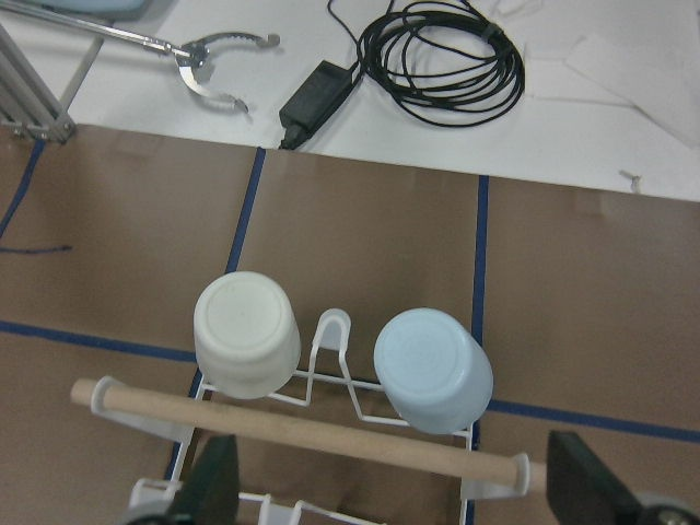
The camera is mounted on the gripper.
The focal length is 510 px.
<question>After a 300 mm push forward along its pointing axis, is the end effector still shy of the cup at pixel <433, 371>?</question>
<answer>no</answer>
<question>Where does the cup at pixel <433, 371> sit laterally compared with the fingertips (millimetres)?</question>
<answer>34 mm to the right</answer>
